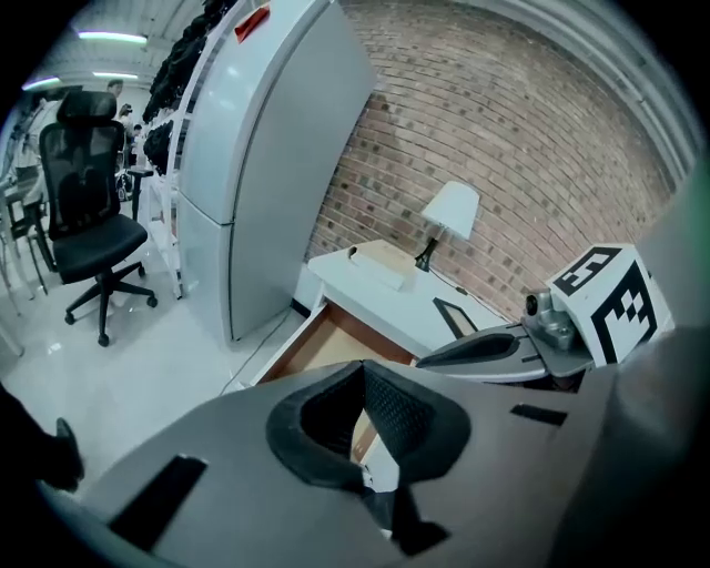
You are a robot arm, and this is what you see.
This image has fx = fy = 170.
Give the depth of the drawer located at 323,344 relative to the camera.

47.3 cm

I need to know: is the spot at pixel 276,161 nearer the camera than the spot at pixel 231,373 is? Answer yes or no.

Yes

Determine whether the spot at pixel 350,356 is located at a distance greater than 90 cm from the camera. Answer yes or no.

No

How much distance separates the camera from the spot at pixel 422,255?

68.8 cm

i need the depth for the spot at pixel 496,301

72.5 cm

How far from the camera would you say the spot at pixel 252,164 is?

39.3 cm

